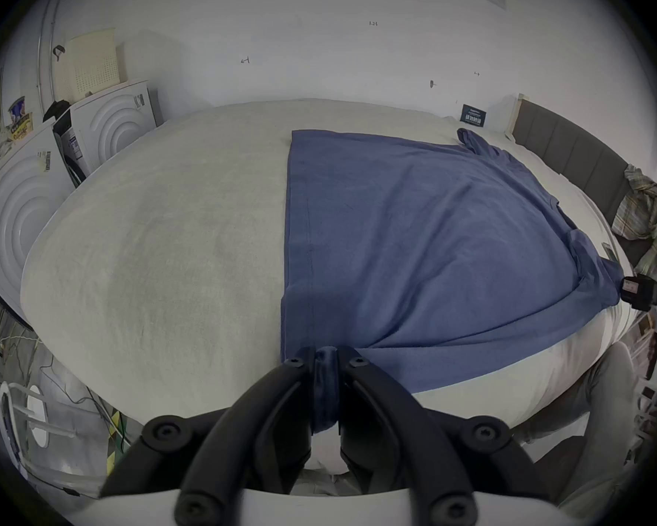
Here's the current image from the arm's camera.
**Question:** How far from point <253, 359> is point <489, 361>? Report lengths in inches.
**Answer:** 7.3 in

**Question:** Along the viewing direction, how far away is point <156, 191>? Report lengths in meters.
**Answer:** 0.257 m

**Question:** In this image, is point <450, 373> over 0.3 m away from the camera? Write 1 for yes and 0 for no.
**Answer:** 0

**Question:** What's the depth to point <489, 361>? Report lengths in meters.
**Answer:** 0.130 m

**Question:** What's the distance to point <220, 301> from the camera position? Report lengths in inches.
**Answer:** 6.1 in

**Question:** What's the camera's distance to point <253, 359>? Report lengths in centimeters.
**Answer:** 13.0 cm

